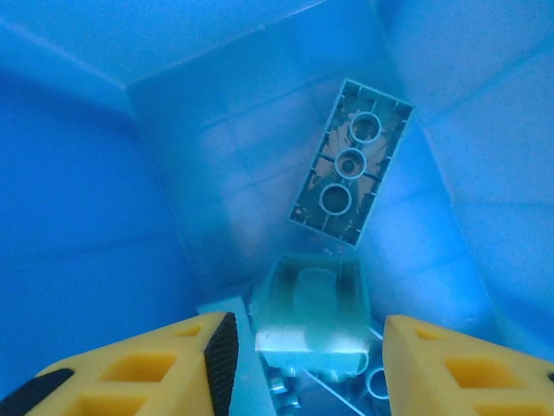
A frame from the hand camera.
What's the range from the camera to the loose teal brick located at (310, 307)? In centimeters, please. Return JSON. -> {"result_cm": 11.9}
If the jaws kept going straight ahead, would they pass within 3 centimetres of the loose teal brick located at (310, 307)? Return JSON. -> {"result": true}
